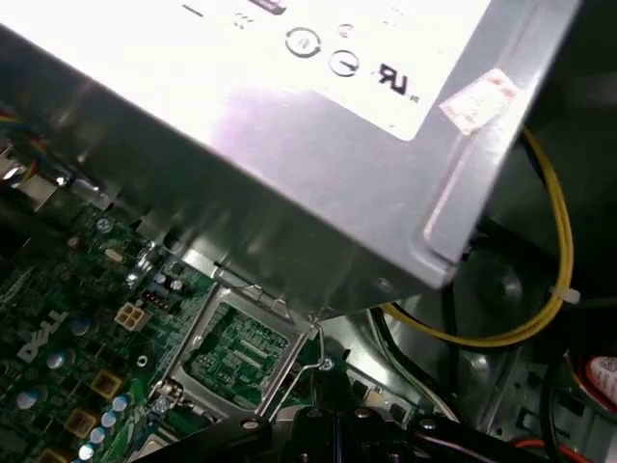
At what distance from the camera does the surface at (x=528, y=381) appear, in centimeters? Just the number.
20.1
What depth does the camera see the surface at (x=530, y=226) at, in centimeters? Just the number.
19.7
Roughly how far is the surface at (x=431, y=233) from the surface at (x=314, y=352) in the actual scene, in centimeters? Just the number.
14.2
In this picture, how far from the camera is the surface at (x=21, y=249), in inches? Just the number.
6.3
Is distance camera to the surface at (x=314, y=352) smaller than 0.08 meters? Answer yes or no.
No.
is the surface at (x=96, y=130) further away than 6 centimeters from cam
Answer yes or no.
Yes.
